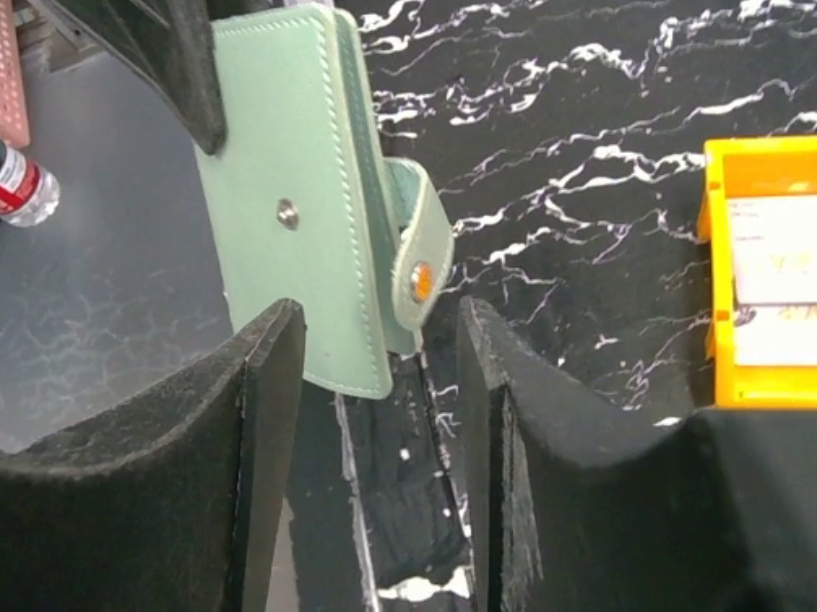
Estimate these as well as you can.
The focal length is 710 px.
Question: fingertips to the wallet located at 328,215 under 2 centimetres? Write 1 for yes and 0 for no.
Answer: 0

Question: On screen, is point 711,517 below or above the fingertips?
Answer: below

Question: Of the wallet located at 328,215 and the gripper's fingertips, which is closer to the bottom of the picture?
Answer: the gripper's fingertips

